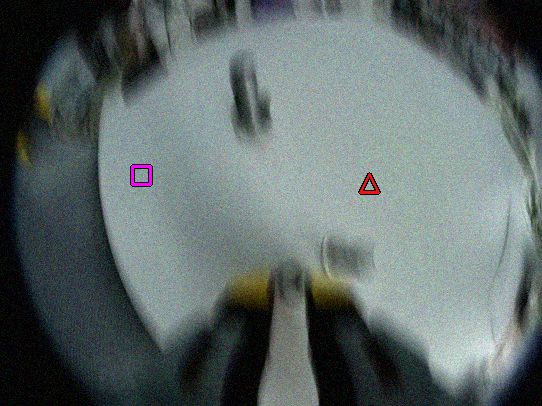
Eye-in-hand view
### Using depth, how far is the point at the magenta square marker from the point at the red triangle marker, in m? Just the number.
0.228

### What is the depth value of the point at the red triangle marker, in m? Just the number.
0.143

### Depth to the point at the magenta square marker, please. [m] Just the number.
0.147

